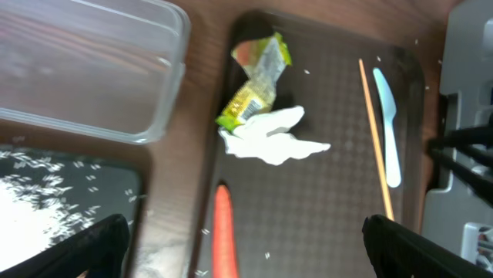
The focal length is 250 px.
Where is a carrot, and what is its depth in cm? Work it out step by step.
Position in the image: (225, 262)
Edges: (213, 232), (233, 231)
Span in pixels = √((233 − 213)² + (232 − 231)²) = 20 px
Real span ≈ 2.4 cm
Distance = focal length × real span / span in pixels = 250 × 2.4 / 20 = 30.0 cm
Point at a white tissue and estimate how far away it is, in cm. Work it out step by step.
Position in the image: (259, 140)
Edges: (267, 113), (281, 163)
Span in pixels = √((281 − 267)² + (163 − 113)²) = 52 px
Real span ≈ 6.4 cm
Distance = focal length × real span / span in pixels = 250 × 6.4 / 52 = 30.8 cm
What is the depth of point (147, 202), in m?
0.294
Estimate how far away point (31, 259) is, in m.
0.061
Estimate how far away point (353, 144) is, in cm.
35.1
